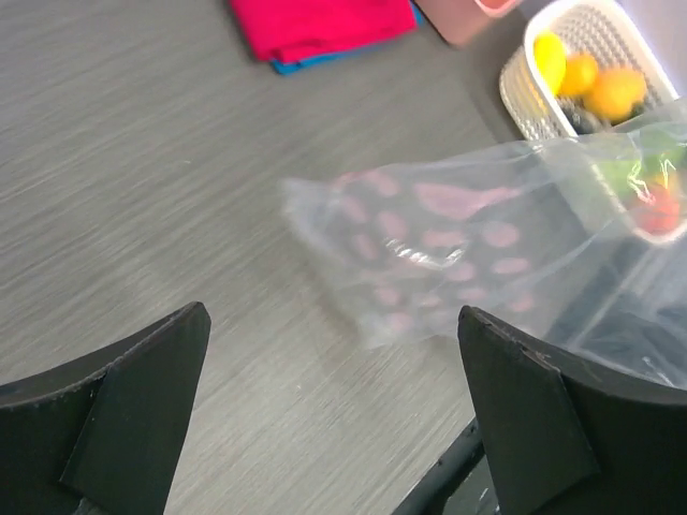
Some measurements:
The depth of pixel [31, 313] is 37.2 cm.
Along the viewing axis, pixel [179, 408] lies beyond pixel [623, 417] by 5.6 cm.
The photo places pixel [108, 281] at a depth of 39.8 cm.
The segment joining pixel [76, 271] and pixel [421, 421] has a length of 39.2 cm.
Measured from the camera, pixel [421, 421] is 48.3 cm away.
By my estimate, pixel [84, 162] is 40.9 cm from the camera.
